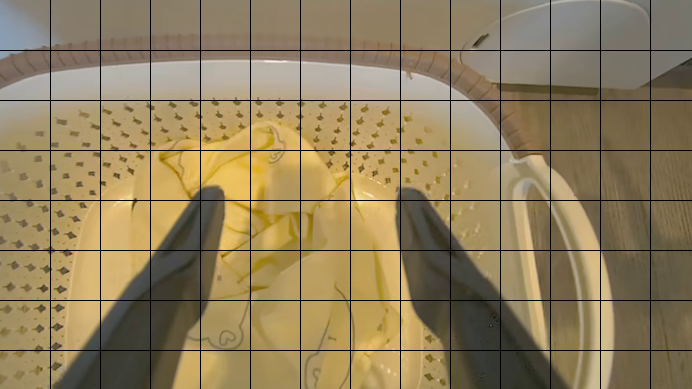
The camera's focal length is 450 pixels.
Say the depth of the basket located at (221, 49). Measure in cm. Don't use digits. Twenty-two centimetres
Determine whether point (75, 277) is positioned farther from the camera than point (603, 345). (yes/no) Yes
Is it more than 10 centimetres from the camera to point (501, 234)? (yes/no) Yes
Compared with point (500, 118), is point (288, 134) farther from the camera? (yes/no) Yes
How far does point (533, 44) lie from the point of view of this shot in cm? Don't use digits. Twenty-nine centimetres
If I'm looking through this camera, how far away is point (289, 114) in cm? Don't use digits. Twenty-six centimetres
